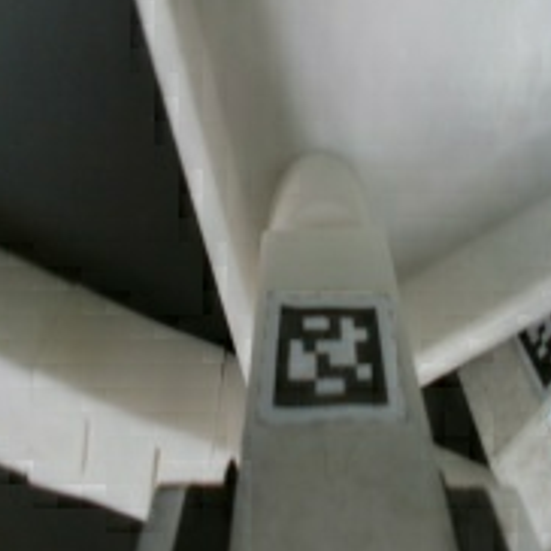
From the lens, point (149,273) is about 0.164 meters away.
The depth at point (234,443) is 0.149 meters.
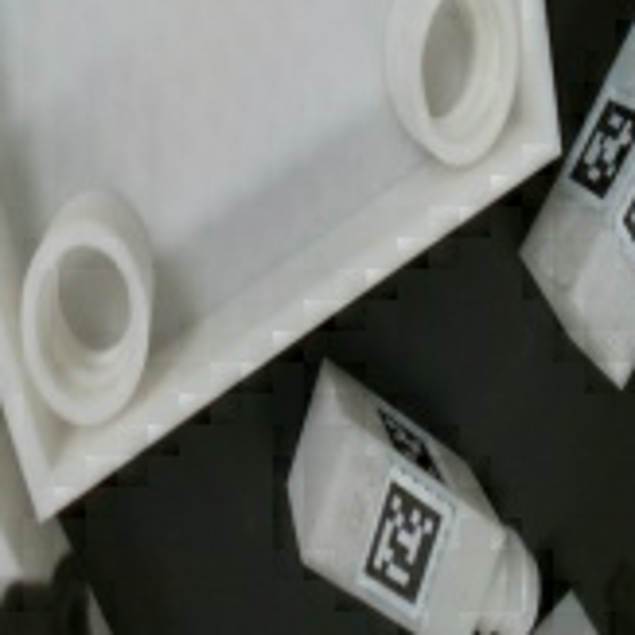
From the lens, point (122,617) is about 0.217 meters away.
The depth at point (457,601) is 0.207 meters.
